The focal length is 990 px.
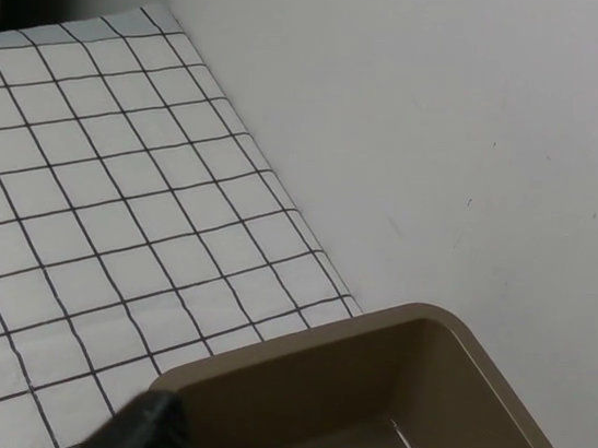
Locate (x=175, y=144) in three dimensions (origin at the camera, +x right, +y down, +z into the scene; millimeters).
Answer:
(-104, -68, 862)

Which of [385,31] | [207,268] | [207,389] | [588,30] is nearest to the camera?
[588,30]

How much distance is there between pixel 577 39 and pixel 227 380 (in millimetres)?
286

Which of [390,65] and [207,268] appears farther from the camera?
[207,268]

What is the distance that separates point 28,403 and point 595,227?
36.9cm

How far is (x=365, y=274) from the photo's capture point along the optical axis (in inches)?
30.70

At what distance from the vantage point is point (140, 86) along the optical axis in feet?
2.97

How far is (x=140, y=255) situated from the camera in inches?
30.12

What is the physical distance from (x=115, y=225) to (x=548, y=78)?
1.194 feet

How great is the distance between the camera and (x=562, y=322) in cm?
59.6

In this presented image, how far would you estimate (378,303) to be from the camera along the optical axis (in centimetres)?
77.1

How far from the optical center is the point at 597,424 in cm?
58.5

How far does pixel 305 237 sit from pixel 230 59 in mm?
195

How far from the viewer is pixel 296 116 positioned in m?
0.83

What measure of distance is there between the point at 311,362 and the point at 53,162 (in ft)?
0.98

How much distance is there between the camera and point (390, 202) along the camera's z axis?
73.2 centimetres

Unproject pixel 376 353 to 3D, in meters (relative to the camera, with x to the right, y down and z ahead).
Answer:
(0.052, 0.088, 0.669)

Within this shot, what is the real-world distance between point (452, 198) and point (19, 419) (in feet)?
1.01

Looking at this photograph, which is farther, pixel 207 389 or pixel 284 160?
pixel 284 160

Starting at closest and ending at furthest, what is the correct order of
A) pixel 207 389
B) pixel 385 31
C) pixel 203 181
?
pixel 207 389 → pixel 385 31 → pixel 203 181

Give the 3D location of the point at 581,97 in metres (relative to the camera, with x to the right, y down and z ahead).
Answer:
(0.160, -0.072, 0.549)

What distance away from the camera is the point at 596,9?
20.75 inches

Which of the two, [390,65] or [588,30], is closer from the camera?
[588,30]
